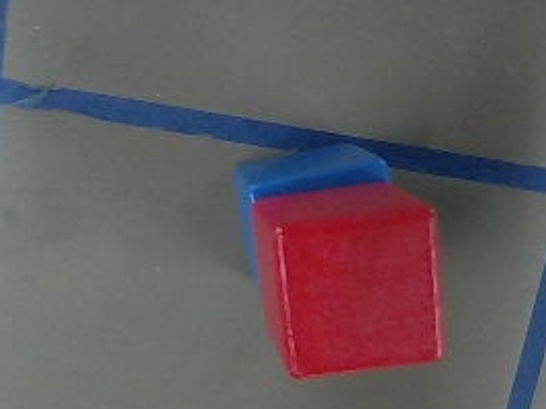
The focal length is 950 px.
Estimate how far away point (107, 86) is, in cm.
36.7
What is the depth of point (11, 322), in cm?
38.6
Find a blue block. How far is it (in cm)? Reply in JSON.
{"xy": [338, 164], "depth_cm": 33.5}
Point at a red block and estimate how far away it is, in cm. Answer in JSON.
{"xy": [348, 254], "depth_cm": 28.6}
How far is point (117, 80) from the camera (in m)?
0.366
